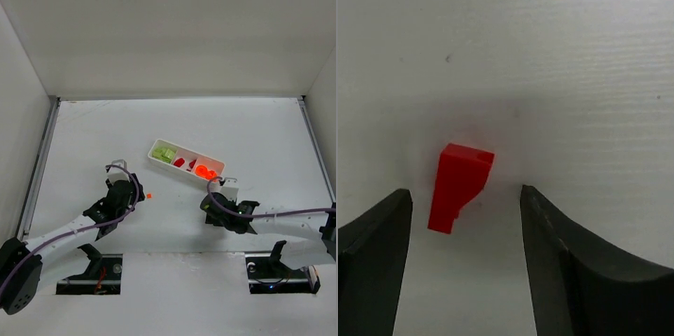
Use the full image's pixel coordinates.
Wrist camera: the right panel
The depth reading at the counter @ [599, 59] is 13.6 centimeters.
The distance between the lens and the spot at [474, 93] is 14.3 centimeters.
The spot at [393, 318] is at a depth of 11.5 centimeters.
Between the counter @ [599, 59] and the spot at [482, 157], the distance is 5.6 centimeters.
